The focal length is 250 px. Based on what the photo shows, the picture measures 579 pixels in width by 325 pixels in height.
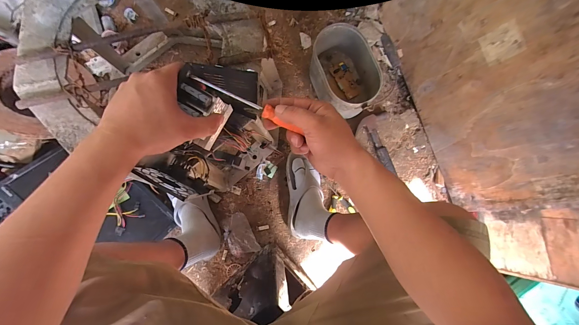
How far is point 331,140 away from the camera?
276mm

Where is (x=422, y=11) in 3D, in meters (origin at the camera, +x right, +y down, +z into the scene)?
(0.402, -0.461, 0.748)

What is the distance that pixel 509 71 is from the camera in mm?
616

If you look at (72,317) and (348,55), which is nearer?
(72,317)

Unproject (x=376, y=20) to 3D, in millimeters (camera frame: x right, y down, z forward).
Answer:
(302, -494, 854)

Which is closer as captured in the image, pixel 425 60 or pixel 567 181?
pixel 567 181

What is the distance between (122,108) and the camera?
245 mm

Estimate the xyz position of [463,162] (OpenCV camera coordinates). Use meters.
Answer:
(0.529, -0.002, 0.751)

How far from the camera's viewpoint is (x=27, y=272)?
7.12 inches

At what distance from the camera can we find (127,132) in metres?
0.238

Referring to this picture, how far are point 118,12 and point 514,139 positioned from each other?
3.930ft

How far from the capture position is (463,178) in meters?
0.755

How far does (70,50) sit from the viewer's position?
1.331ft

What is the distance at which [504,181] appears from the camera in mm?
671

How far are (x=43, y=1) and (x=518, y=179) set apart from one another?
3.570 ft

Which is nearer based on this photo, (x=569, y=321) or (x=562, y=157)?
(x=562, y=157)

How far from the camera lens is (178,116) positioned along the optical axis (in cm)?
26.4

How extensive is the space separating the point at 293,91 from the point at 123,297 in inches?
26.80

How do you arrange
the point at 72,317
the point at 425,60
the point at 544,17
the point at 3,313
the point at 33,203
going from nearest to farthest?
the point at 3,313
the point at 33,203
the point at 72,317
the point at 544,17
the point at 425,60

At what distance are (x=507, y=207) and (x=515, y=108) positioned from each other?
0.875 feet

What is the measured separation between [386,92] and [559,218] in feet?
1.813

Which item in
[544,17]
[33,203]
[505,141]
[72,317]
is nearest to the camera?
[33,203]

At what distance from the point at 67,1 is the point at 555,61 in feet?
3.215
